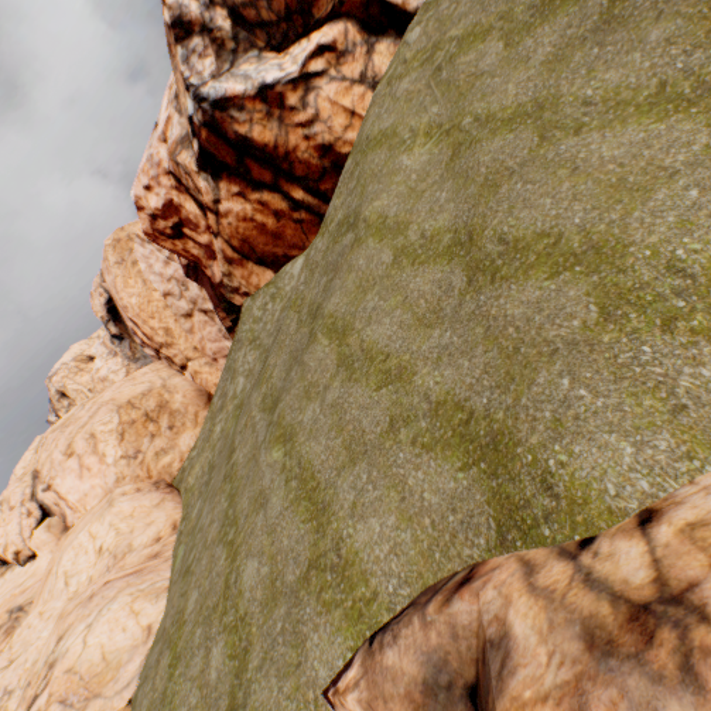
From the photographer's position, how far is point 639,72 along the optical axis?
729 centimetres

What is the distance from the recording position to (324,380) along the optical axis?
1165cm

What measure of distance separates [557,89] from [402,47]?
10.7 m

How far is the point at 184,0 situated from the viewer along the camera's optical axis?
21784 millimetres

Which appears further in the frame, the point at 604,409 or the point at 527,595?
the point at 604,409

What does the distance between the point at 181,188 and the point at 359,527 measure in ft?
90.1

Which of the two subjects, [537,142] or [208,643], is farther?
[208,643]

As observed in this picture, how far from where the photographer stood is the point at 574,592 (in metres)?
3.93

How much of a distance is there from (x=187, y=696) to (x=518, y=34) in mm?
17278

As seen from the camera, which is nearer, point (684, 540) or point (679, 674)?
point (679, 674)

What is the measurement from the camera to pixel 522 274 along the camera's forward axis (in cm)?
718

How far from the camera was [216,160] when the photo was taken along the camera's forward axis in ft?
80.0

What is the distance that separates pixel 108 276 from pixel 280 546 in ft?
261

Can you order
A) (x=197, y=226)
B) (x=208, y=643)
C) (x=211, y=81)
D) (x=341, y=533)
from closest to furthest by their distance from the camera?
(x=341, y=533) < (x=208, y=643) < (x=211, y=81) < (x=197, y=226)

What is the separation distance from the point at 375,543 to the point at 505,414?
309cm

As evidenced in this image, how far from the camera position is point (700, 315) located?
16.0 feet

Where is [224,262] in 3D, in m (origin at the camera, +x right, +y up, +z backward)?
(-8.69, 6.28, -30.29)

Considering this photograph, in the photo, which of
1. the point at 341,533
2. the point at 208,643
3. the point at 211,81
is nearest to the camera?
the point at 341,533

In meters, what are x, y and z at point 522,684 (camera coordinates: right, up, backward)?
(1.33, -2.59, -3.65)

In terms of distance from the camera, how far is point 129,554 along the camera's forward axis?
23469 millimetres

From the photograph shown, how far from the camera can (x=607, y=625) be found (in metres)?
3.36

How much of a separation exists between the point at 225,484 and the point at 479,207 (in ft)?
42.0

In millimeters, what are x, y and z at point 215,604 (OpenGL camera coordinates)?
(-3397, -6064, -11589)
